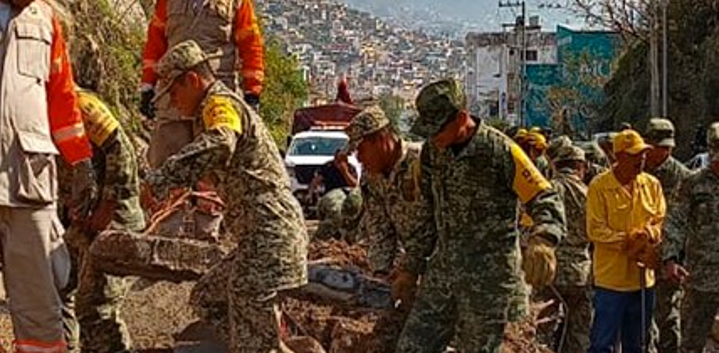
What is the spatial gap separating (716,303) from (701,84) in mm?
24608

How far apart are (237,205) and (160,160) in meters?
2.21

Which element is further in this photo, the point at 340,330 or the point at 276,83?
the point at 276,83

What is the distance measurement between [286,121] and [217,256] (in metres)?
25.4

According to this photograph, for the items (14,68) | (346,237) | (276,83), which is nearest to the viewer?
(14,68)

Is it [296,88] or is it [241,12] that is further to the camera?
[296,88]

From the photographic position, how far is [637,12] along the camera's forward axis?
35939 millimetres

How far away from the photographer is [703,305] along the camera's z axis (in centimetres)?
741

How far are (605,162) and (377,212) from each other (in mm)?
3511

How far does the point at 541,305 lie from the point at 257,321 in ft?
11.3

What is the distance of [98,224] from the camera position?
6.34m

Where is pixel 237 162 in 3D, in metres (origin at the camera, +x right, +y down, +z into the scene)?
(-0.57, -0.07, 5.59)

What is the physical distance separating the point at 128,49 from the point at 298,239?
40.3ft

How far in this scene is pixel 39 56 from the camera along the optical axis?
502 centimetres

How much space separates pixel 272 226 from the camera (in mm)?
5593

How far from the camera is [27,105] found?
4941mm

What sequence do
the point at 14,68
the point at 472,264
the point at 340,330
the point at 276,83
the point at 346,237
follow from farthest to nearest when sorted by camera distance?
the point at 276,83, the point at 346,237, the point at 340,330, the point at 472,264, the point at 14,68

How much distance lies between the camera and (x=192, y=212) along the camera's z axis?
830 centimetres

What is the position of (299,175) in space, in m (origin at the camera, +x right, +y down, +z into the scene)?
(-0.95, -0.01, 19.15)

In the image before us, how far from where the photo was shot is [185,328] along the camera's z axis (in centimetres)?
732

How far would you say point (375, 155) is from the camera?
633 centimetres

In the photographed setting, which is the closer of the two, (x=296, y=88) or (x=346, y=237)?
(x=346, y=237)

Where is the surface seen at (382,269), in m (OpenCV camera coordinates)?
(0.13, 0.52, 6.78)
